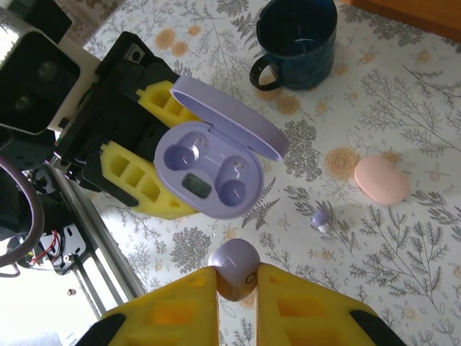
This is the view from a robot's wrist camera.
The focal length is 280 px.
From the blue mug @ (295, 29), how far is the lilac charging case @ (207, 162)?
30.6 cm.
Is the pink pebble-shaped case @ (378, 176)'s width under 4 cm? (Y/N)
N.
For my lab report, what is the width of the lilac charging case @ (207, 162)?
5.5 cm.
